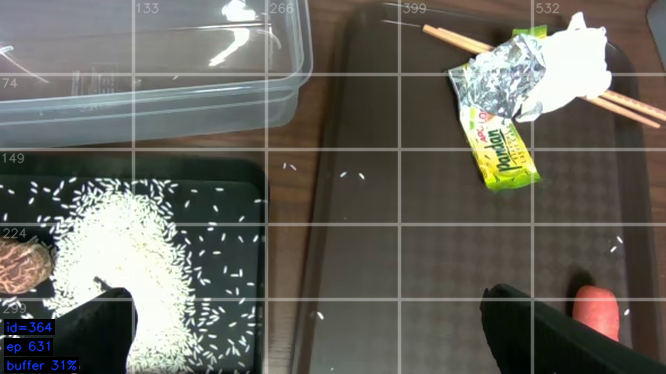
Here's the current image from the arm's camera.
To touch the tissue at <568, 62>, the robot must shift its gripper 24 centimeters to the right, 2 centimeters up and 27 centimeters forward.
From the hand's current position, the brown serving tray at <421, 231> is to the right.
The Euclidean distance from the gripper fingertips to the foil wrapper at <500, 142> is 31 centimeters.
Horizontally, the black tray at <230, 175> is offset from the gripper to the left.
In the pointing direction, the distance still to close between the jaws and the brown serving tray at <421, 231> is 20 centimeters.
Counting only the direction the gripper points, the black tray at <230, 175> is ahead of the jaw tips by 23 centimeters.
